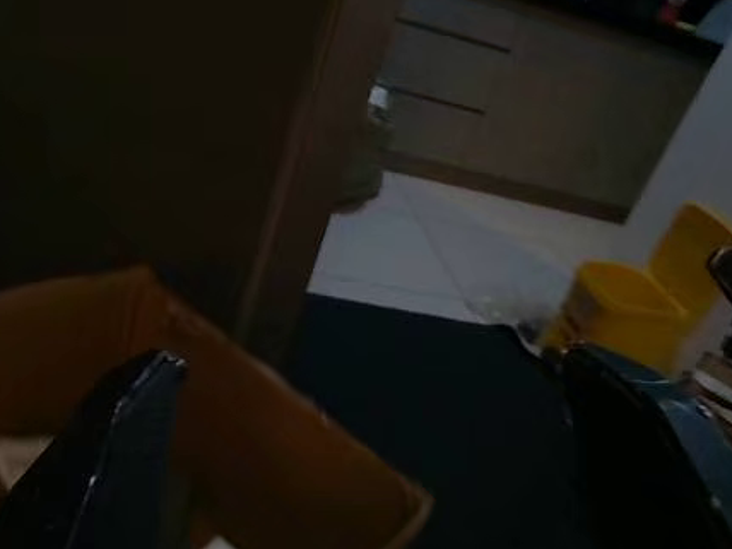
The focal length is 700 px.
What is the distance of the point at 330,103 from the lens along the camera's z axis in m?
0.656

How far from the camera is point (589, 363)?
100 mm

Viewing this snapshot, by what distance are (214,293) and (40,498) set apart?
687 mm

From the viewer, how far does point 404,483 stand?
1.612 ft

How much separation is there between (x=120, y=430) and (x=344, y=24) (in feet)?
1.943

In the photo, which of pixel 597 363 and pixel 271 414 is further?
pixel 271 414

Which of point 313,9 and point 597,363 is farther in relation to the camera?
point 313,9

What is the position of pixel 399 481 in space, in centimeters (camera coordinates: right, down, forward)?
(2.3, 14.5, 49.2)

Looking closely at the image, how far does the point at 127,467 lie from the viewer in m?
0.082

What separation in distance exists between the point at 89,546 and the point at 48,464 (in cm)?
1.2

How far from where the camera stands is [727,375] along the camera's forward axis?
126.2 centimetres

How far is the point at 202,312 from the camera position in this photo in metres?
0.754

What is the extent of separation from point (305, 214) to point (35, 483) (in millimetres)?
642

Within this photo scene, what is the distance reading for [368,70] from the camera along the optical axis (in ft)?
2.116

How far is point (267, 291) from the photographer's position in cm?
75.1

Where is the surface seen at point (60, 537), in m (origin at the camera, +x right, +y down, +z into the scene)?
(-0.030, 0.026, 0.066)

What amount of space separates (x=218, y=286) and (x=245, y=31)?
0.265 metres

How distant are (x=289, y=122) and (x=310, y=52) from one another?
0.067 m

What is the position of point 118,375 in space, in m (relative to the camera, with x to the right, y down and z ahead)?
(-0.033, 0.014, 0.093)

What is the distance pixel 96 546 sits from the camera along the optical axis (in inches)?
2.77
